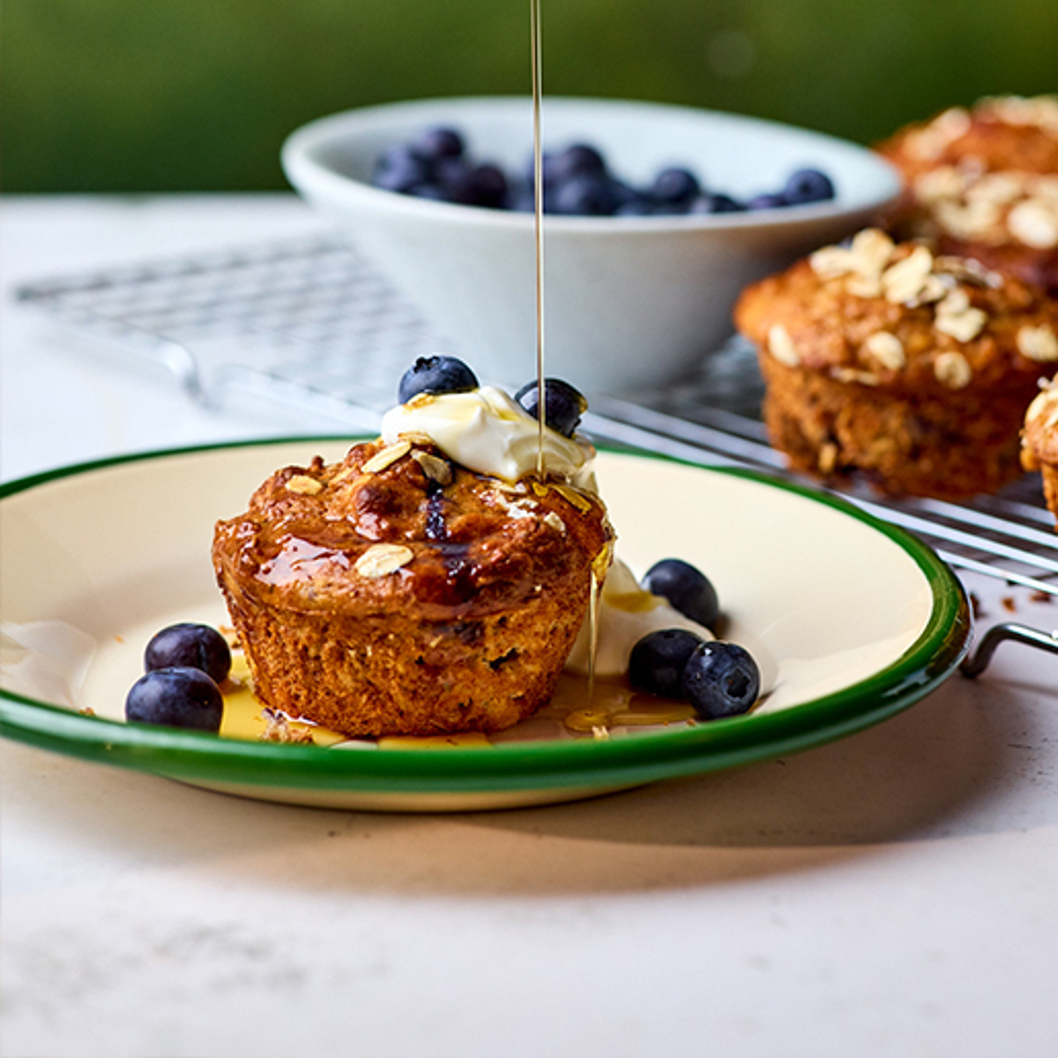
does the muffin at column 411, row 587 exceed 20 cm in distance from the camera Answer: Yes.
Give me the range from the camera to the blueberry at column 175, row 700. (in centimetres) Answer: It's roughly 39.3 cm from the lens.
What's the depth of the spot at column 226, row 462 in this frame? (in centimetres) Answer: I'd say 48.3 cm.
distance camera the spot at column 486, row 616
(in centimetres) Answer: Close to 39.9 cm.
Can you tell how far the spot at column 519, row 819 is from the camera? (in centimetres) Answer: Approximately 37.8 cm.
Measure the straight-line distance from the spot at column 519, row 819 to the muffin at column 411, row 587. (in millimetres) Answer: Best guess: 44 mm.
